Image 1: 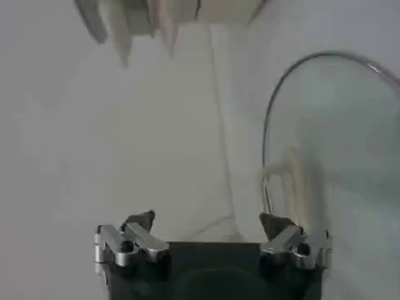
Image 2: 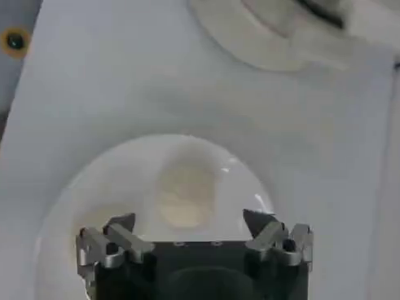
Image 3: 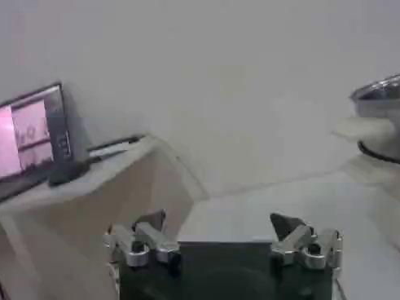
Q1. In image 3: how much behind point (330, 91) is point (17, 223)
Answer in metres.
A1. 0.346

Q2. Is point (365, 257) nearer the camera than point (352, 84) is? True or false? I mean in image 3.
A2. True

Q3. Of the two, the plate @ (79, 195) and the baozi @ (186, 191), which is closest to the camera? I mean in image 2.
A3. plate

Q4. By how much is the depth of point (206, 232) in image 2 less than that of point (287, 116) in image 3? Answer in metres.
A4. 0.324

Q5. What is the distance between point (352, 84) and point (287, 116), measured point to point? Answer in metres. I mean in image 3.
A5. 0.163

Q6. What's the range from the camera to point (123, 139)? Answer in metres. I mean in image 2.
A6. 0.329

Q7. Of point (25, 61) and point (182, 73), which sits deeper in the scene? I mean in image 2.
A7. point (182, 73)

